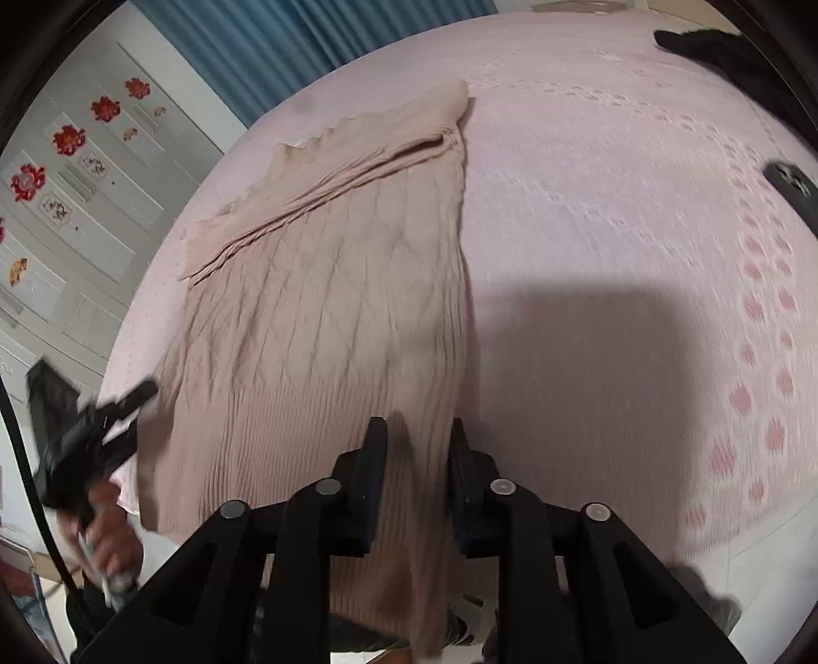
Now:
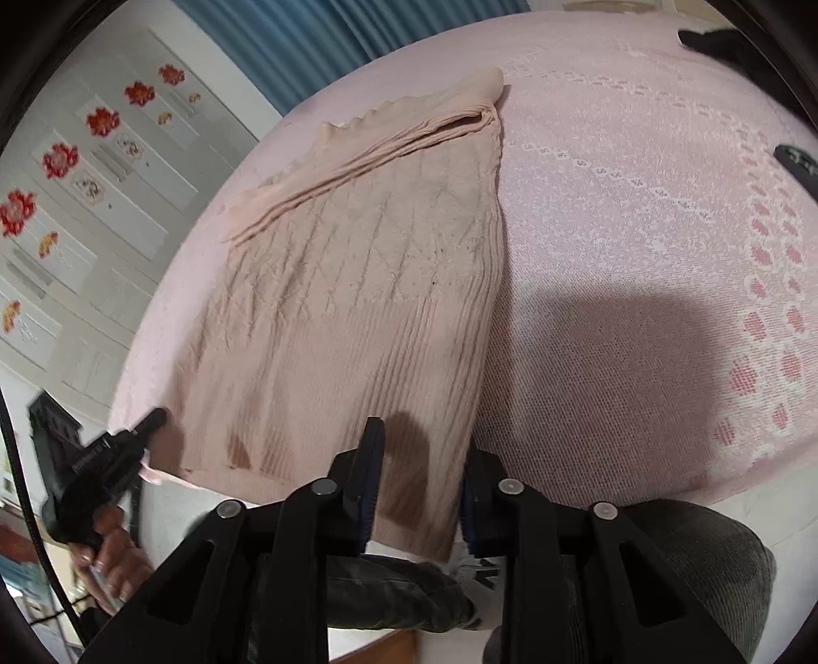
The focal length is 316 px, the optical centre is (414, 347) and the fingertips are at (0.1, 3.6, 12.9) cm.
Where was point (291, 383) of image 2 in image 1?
[254, 461]
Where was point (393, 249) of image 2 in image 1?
[346, 311]
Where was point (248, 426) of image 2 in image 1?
[217, 498]
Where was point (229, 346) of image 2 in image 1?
[191, 407]
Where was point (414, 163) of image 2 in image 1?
[370, 197]
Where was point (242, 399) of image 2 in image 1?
[208, 470]
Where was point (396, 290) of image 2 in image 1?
[351, 366]
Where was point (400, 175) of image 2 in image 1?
[354, 213]
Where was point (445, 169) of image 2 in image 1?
[402, 207]
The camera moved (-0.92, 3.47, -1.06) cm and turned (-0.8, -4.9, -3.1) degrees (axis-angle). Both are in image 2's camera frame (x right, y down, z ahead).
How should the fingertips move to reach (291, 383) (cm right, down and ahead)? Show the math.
Match in image 1: (254, 461)
Lens distortion: too large to triangulate
Depth ≈ 18.2 cm
Right of the camera ≈ -7.5 cm
Down from the camera ≈ 2.2 cm
Offset = (right, down, depth) − fingertips = (-7.5, 2.2, 18.2) − (0.1, 3.6, 12.9) = (-7.6, -1.4, 5.3) cm
Between the fingers? no
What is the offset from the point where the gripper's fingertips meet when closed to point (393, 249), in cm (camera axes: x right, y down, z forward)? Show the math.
Match in image 1: (346, 311)
Lens distortion: small
Corrected for the turn = (346, 311) rotated by (0.8, 4.9, 3.1) degrees = (376, 304)
Disparity in y = 304 − 249 = 55 px
Pixels from centre = 304 − 347 = -43 px
Depth = (focal length × move down − pixels from centre × move ahead) / disparity = (316 × 3.47 − (-43) × (-1.06)) / 55 = (1096.52 − 45.58) / 55 = 1050.94 / 55 = 19.1 cm
Right of the camera ≈ -1.3 cm
Down from the camera ≈ -6.2 cm
Offset = (right, down, depth) − fingertips = (-1.3, -6.2, 19.1) − (0.1, 3.6, 12.9) = (-1.4, -9.8, 6.2) cm
Between the fingers? no
